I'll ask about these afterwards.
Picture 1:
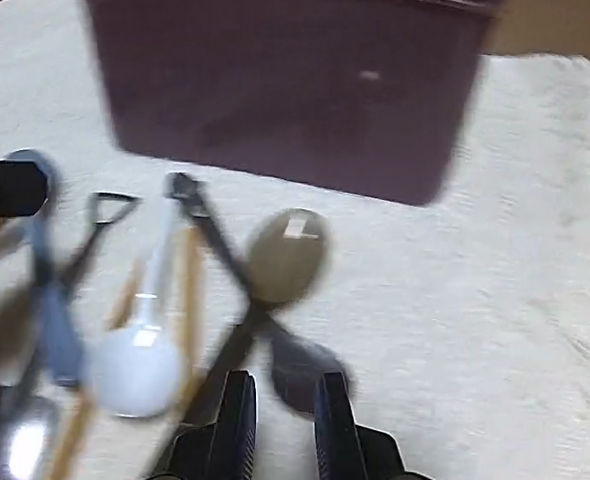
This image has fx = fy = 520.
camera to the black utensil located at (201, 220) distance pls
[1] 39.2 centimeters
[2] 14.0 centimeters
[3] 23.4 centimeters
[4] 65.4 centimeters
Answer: 3
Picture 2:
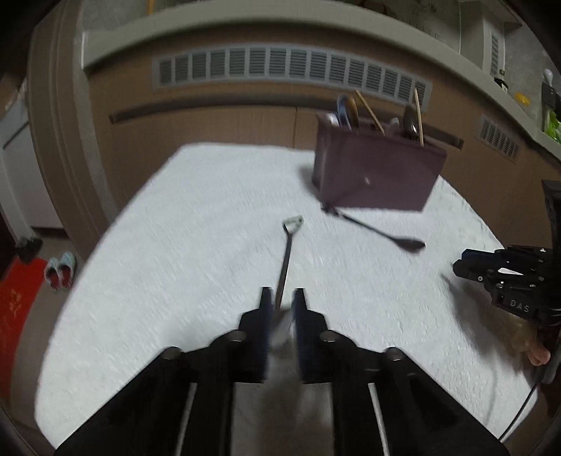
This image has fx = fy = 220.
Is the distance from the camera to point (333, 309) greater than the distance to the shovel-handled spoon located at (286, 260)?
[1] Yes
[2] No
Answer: 2
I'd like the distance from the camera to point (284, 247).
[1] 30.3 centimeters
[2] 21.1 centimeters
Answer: 2
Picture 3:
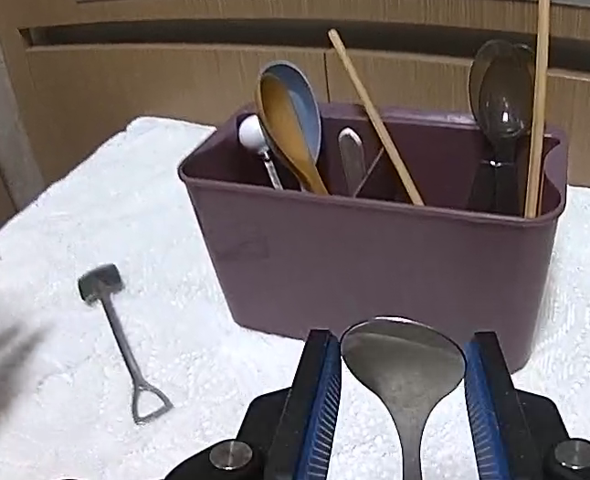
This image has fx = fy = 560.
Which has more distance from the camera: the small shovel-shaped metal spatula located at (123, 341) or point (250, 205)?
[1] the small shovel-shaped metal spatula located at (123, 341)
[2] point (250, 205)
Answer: 1
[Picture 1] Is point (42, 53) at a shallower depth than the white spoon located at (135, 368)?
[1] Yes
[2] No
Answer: 2
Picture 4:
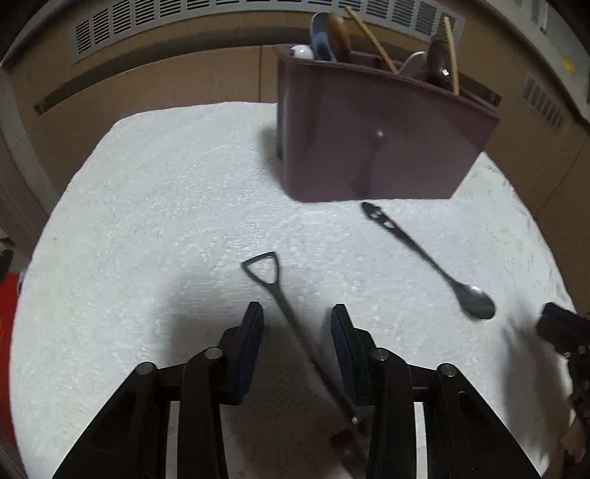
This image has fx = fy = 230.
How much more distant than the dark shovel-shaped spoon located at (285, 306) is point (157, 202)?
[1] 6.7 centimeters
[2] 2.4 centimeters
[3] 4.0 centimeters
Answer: 3
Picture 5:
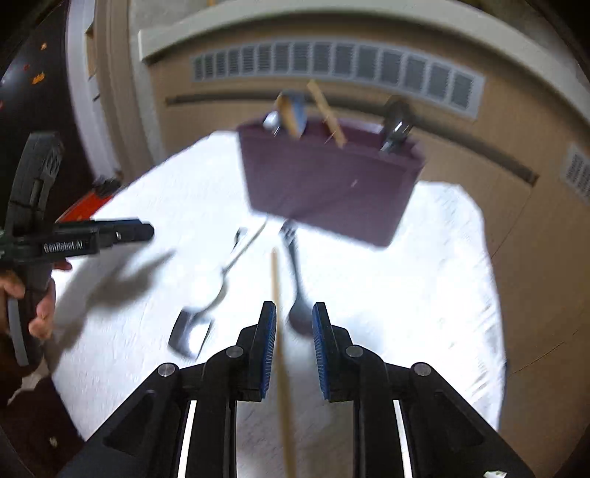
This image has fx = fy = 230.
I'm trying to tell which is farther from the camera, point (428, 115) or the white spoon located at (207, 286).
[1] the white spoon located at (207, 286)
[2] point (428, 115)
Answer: 2
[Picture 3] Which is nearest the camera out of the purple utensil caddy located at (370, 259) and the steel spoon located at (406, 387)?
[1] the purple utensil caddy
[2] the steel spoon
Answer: 2
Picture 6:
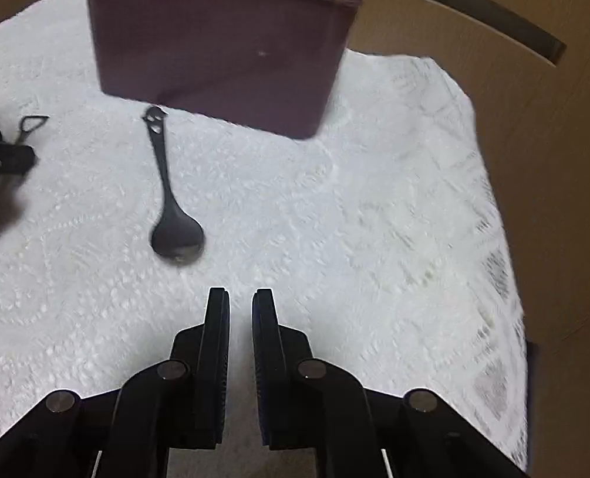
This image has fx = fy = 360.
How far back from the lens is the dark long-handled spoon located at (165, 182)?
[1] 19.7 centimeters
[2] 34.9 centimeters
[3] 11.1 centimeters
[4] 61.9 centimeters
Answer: 1
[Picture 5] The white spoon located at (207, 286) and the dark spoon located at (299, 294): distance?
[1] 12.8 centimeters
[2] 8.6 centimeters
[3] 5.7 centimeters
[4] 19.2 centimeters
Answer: 2
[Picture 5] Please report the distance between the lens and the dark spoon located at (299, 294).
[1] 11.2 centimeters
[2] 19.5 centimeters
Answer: 2
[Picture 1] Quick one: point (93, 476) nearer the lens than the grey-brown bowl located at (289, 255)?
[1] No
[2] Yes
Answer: 2
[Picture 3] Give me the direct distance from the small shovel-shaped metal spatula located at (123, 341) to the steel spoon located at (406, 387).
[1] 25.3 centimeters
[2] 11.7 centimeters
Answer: 1
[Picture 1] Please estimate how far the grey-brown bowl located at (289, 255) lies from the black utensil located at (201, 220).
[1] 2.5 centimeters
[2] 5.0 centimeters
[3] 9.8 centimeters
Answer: 2
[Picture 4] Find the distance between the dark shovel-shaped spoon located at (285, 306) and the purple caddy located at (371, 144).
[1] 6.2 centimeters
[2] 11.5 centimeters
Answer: 2
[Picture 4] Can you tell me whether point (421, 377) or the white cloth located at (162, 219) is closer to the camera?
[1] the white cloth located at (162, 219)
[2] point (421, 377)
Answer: 2
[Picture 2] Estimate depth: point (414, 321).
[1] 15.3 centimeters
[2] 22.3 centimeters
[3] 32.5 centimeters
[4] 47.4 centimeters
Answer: 1
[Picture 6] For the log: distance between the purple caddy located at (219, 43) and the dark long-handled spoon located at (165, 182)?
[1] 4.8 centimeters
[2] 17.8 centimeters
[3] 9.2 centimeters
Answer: 3
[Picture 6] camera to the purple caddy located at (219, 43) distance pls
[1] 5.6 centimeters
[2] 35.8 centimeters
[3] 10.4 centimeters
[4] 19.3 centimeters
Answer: 4
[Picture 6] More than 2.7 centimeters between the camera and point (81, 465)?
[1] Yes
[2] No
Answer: 1
